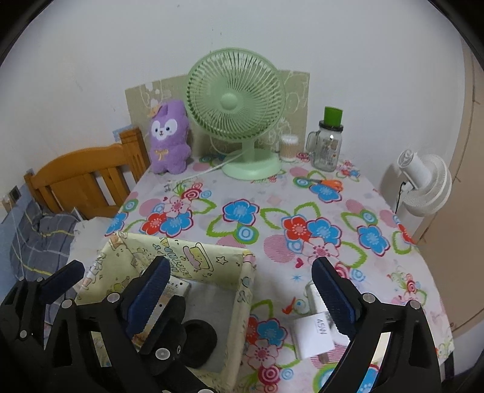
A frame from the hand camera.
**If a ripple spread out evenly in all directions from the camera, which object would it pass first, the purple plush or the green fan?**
the green fan

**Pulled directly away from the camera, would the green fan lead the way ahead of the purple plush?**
no

